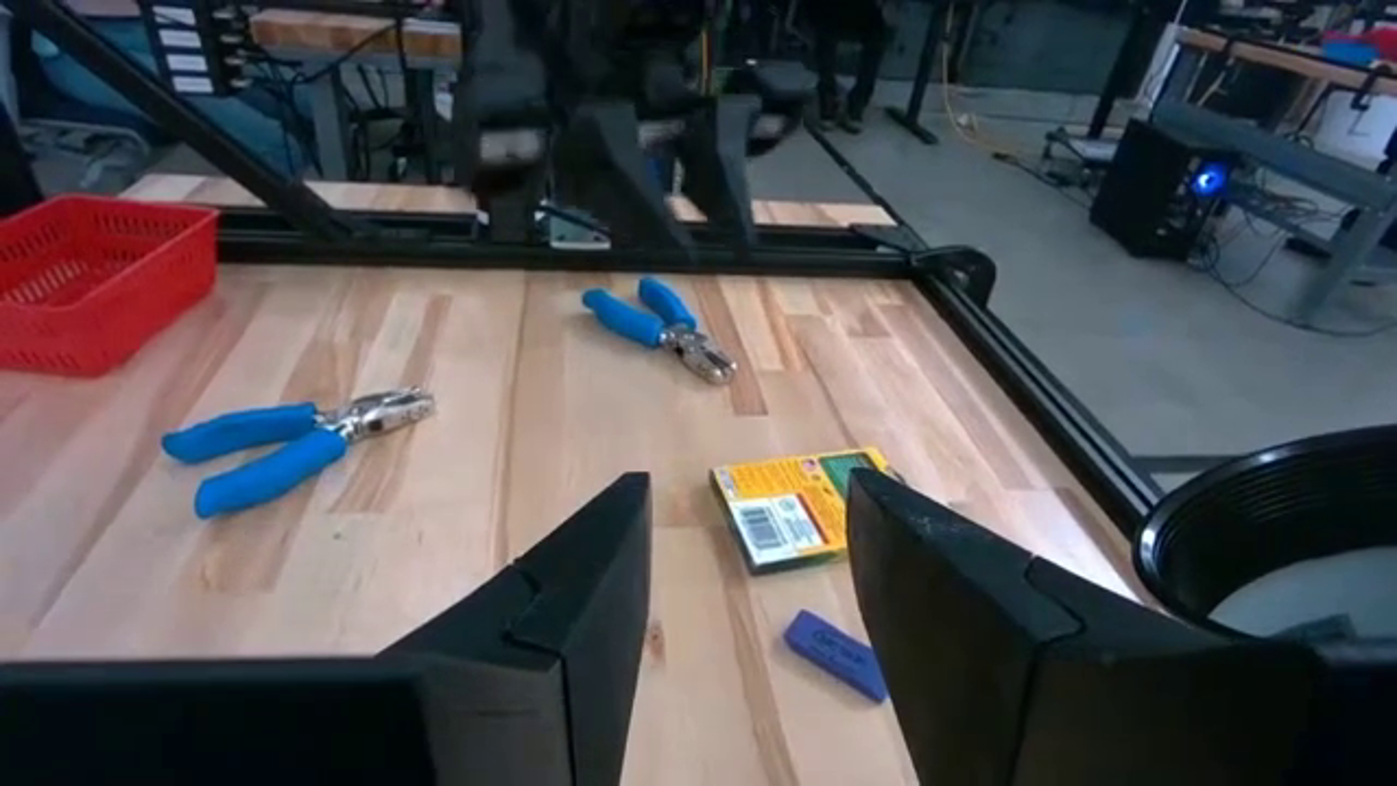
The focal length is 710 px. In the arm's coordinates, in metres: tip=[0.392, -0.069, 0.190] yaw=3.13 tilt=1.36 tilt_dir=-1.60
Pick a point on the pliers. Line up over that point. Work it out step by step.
Pliers: at (666, 330)
Going straight down, the gripper lands: below the image
Error right in the image ≈ -0.020 m
Error up in the image ≈ 0.386 m
Image right, in the arm's axes = (cos(yaw), sin(yaw)) = (cos(3.13), sin(3.13)) = (-1.000, 0.012)
Image up, in the arm's axes = (-sin(yaw), cos(yaw)) = (-0.012, -1.000)
Move = error right × image right + error up × image up = -0.020 × (-1.000, 0.012) + 0.386 × (-0.012, -1.000) = (0.015, -0.386) m
New position = tip + move = (0.392, -0.069) + (0.015, -0.386) = (0.407, -0.455) m
Distance to move = √(0.015² + (-0.386)²) = 0.386 m
Lined up before moving (within 0.02 m)? 0.386 ≥ 0.02, so no
